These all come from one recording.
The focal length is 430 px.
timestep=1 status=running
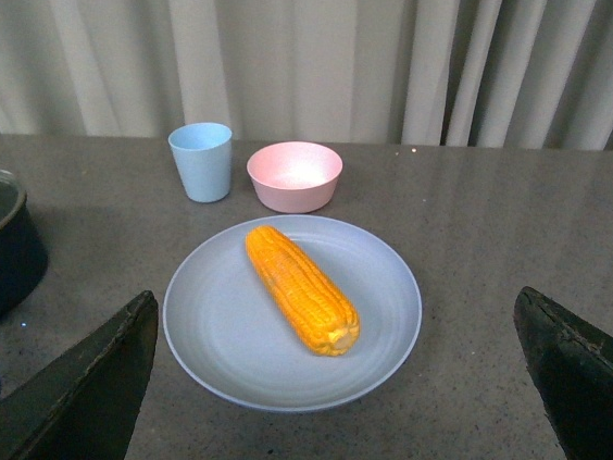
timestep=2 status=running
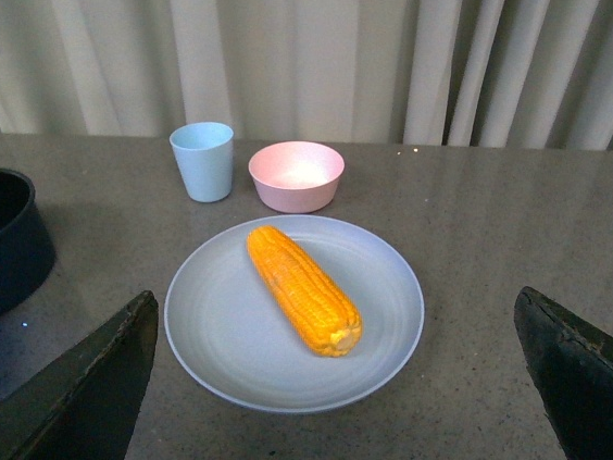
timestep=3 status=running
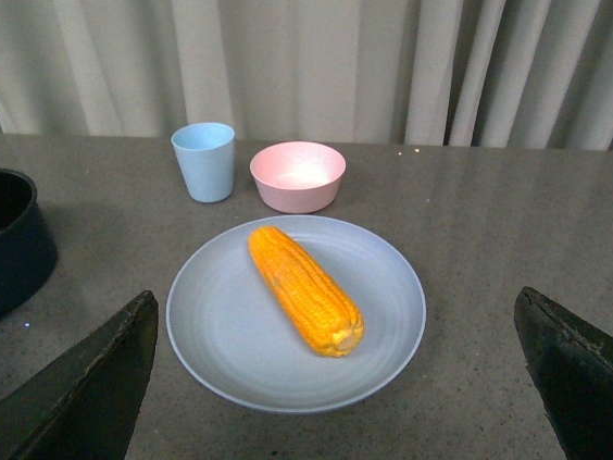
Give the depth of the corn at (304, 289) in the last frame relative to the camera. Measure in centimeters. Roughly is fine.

36 centimetres

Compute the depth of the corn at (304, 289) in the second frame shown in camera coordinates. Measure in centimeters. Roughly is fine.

36 centimetres

